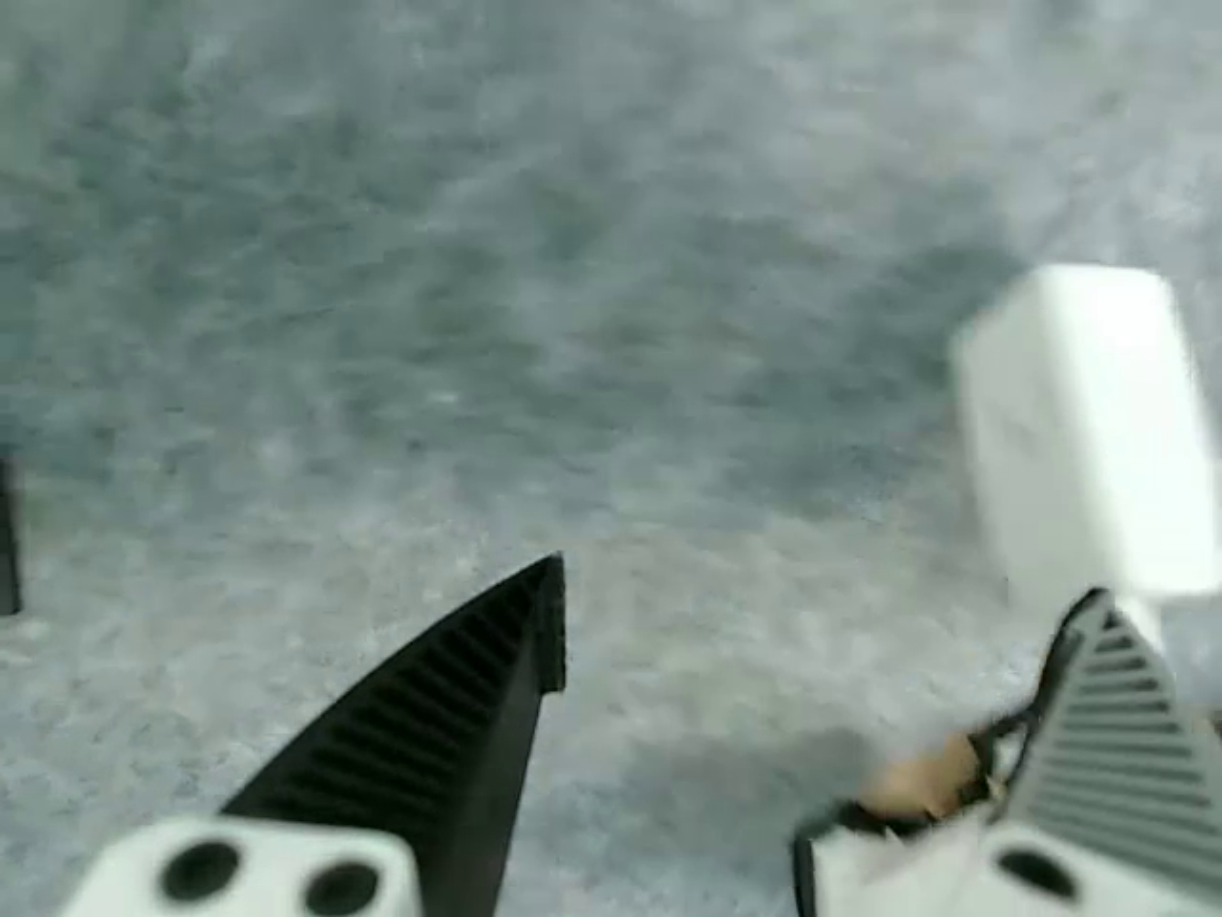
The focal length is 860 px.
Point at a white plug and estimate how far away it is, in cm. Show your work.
Location: (1083, 415)
Endpoints: (1056, 266), (1116, 589)
Apparent size = √((1116 - 1056)² + (589 - 266)²) = 329 px
True size ≈ 4.8 cm
Depth = focal length · true size / apparent size = 860 · 4.8 / 329 = 12.5 cm
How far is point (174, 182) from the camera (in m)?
0.12
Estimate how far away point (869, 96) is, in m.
0.13
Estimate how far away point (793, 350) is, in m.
0.15
